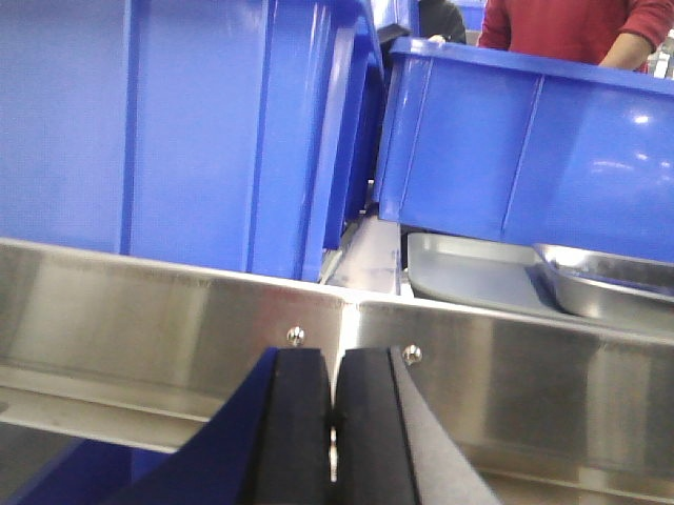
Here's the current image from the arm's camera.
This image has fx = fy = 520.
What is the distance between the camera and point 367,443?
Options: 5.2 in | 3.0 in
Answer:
3.0 in
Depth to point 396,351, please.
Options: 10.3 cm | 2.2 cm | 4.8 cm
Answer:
10.3 cm
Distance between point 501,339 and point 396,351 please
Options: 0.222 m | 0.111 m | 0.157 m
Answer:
0.157 m
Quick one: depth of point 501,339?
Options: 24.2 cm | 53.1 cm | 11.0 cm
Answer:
24.2 cm
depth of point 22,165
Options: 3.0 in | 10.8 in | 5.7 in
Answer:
10.8 in
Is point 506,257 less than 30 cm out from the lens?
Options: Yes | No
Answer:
No
